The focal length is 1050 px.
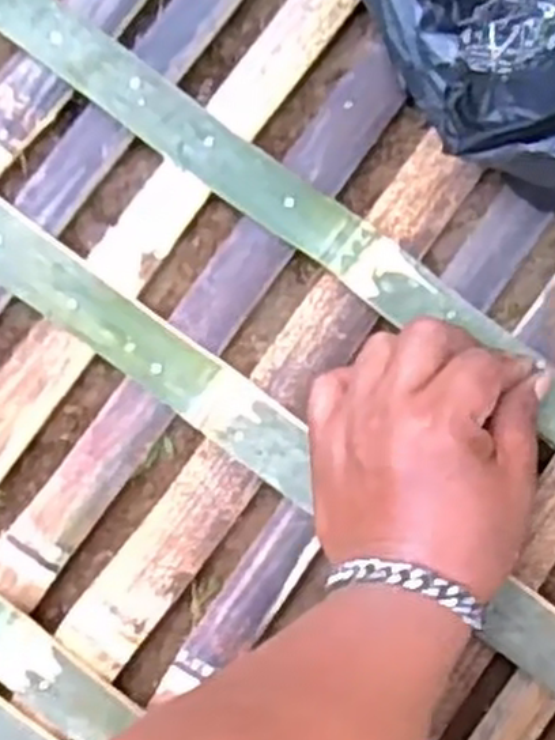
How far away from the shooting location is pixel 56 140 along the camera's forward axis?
528 mm

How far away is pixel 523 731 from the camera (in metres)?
0.473

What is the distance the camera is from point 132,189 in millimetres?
526

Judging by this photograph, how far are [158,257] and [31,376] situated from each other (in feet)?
0.265

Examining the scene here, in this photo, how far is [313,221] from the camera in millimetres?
497

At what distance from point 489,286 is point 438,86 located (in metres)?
0.099

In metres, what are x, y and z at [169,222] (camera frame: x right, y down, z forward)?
(-0.050, -0.070, 0.515)

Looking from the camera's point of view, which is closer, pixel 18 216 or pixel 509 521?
pixel 509 521

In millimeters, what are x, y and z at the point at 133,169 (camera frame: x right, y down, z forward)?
(-68, -97, 527)

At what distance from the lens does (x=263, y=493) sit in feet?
1.645

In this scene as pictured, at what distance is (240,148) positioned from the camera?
1.652ft

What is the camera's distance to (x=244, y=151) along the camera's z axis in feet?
1.652

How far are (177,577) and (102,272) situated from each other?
5.77 inches

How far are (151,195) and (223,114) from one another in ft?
0.168

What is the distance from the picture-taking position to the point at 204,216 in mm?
522

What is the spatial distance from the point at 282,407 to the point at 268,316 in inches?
1.87

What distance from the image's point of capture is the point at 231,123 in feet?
1.677

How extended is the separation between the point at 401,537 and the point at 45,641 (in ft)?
0.580

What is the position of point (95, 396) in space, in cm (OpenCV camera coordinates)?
(-8.5, 1.3, 51.6)
